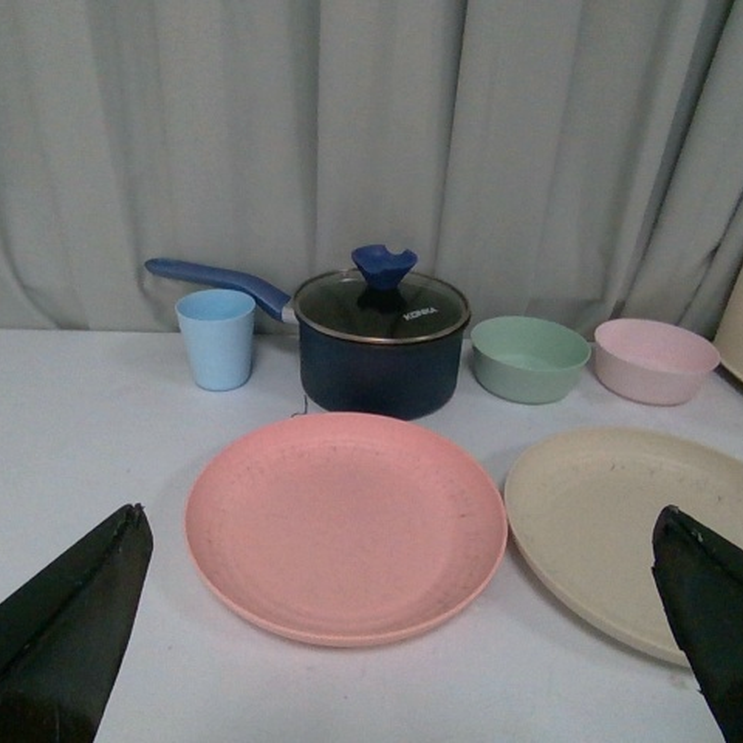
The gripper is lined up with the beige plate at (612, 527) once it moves one hundred ninety-nine millimetres right and two hundred fifty-two millimetres down.
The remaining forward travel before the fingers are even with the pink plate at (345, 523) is two hundred sixty-eight millimetres.
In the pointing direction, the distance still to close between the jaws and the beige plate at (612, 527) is two hundred sixty-two millimetres.
